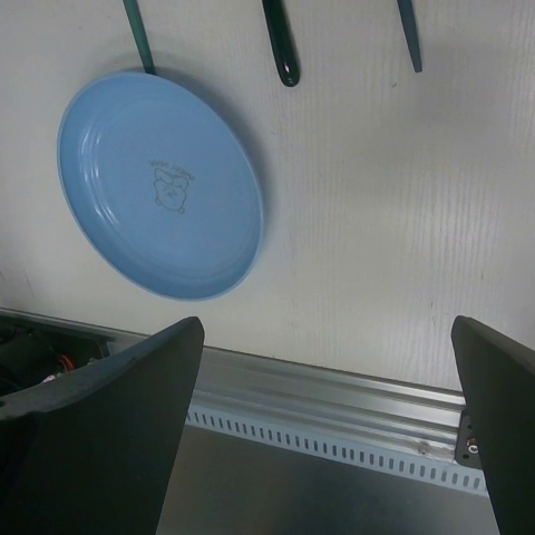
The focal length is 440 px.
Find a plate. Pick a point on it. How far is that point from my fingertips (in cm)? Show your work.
Where the fingertips would meet: pixel (322, 325), depth ~ 14.9 cm
Plate: pixel (158, 177), depth ~ 37.9 cm
Forward = object depth - fingertip depth = 37.9 - 14.9 = 23.0 cm
Right of the fingertips ~ -14.6 cm
Down from the fingertips ~ -10.1 cm
Total distance = sqrt(forward**2 + right**2 + down**2) = sqrt(23.0**2 + (-14.6)**2 + (-10.1)**2) = 29.1 cm
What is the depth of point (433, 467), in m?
0.45
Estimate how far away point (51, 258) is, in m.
0.47
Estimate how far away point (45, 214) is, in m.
0.45
